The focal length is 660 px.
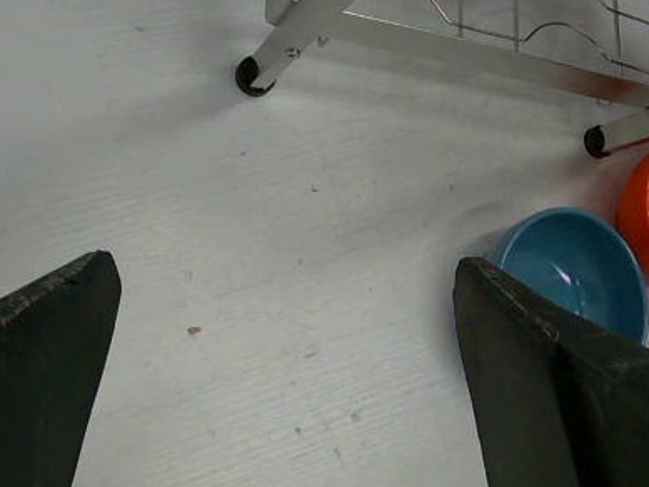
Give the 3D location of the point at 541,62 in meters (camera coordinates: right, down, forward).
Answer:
(0.125, -0.105, 0.375)

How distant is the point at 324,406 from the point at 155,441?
0.307 feet

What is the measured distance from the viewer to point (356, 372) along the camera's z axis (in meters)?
0.383

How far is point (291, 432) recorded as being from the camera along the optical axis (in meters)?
0.364

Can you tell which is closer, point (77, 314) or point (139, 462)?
point (77, 314)

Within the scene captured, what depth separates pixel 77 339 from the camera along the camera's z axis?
12.7cm

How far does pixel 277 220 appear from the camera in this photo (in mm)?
375

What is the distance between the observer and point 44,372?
11.2 centimetres

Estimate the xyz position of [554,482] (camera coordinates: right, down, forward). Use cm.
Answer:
(3.1, 3.2, 9.1)

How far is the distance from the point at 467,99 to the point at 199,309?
0.742ft

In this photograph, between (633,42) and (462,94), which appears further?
(633,42)

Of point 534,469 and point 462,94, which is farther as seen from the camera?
point 462,94

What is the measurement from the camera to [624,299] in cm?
42.4

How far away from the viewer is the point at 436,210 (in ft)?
1.365

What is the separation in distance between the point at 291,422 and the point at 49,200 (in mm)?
174

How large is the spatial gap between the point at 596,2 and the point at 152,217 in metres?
0.374

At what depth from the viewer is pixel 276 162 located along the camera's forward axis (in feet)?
1.241
